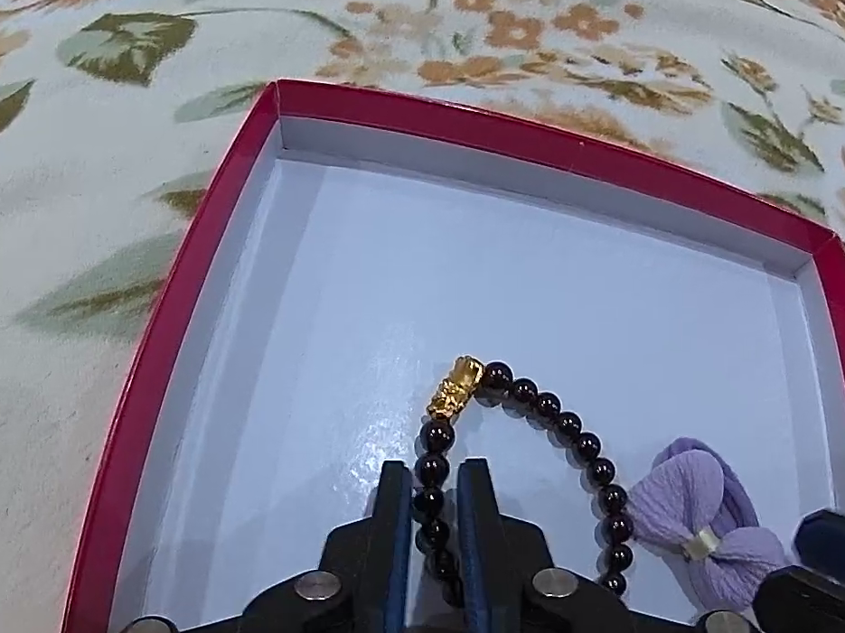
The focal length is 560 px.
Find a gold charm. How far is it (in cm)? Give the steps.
Position in the image: (459, 384)
Edge pixels: (436, 417), (476, 359)
Size in pixels = √((476 - 436)² + (417 - 359)²) = 70 px
Actual size ≈ 1.8 cm
Distance from the camera = focal length · actual size / size in pixels = 560 · 1.8 / 70 = 14.4 cm
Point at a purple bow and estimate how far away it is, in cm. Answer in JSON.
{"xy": [690, 506], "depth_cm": 12.7}
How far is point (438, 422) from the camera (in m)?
0.133
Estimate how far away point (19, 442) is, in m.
0.126
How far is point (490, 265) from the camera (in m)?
0.165
